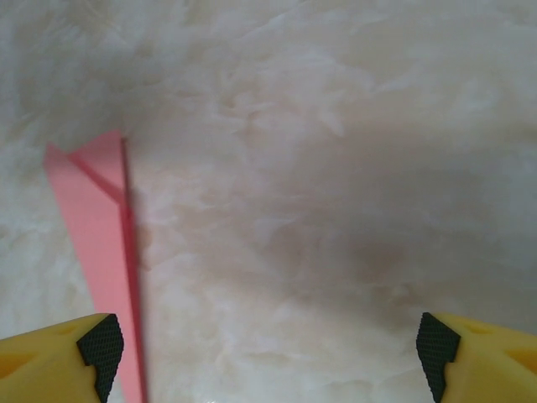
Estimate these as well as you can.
> If I wanted my jaws lined up with the pink paper plane @ (86, 178), how far would I slide sideways?
To line the gripper up with the pink paper plane @ (86, 178), it needs to move 5 inches to the left.
